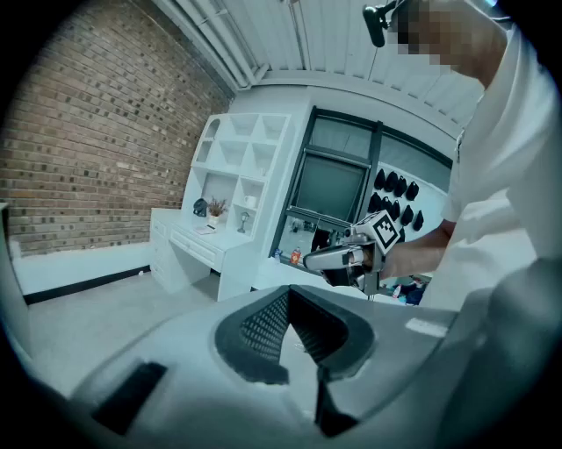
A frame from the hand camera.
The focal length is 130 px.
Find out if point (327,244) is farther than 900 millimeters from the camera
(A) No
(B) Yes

(B) Yes

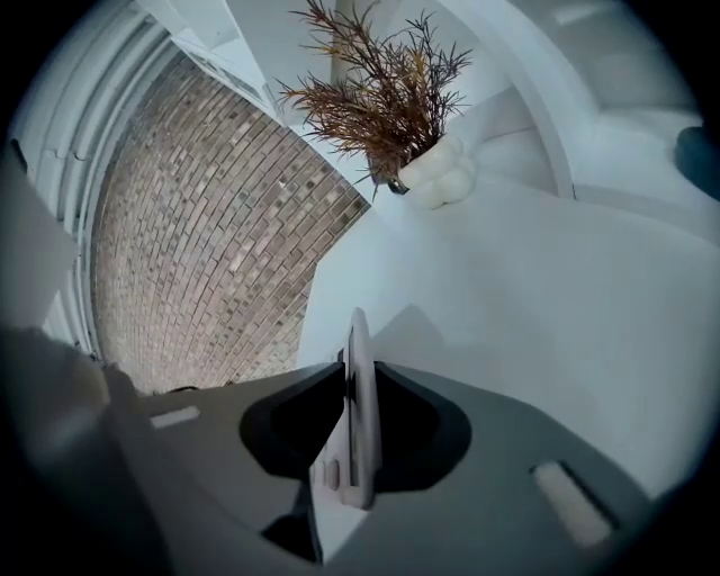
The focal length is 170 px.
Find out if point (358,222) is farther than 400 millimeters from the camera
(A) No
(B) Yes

(B) Yes

